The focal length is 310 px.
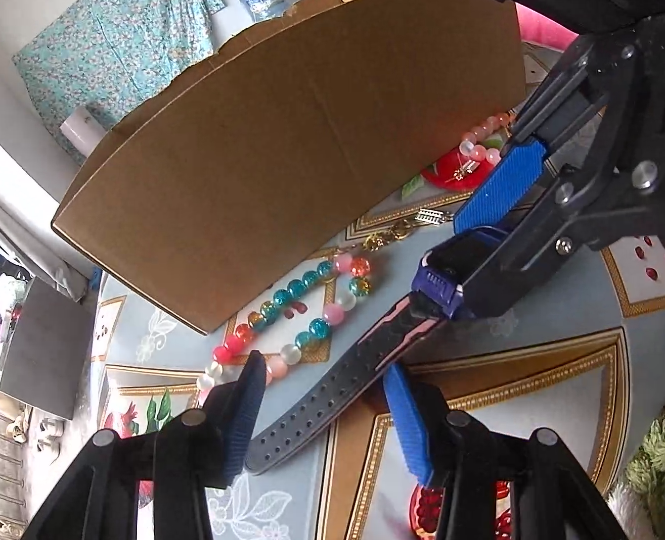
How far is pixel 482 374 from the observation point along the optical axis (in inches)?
4.33

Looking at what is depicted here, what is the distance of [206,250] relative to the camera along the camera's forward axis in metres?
0.14

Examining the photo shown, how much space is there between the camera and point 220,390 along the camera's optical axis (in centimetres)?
8.6

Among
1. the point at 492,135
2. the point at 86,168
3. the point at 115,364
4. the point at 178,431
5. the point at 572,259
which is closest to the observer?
the point at 178,431

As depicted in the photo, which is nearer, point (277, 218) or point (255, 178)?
point (255, 178)

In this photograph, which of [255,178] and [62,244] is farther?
[62,244]

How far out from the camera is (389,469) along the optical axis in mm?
103

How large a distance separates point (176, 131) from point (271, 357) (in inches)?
4.61

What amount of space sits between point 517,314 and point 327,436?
0.321 ft

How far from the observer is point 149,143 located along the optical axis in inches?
3.91

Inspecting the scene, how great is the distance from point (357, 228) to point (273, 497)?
0.15 m

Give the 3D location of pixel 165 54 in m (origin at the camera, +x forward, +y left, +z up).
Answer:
(1.392, 1.018, 1.370)

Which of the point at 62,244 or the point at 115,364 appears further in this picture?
the point at 62,244

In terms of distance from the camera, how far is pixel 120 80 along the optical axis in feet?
4.38

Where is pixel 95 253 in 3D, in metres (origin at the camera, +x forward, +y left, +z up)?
(0.112, 0.108, 0.009)

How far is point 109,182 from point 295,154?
0.08 m

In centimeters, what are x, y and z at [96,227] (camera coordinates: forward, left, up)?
(10.6, 10.2, 2.0)

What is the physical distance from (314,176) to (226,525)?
182 mm

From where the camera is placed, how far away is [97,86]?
126.4 centimetres

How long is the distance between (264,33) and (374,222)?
286mm

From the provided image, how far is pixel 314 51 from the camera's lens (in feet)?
0.36

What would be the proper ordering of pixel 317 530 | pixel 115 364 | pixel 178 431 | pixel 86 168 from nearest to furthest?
1. pixel 178 431
2. pixel 317 530
3. pixel 86 168
4. pixel 115 364

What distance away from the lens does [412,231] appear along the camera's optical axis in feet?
0.54
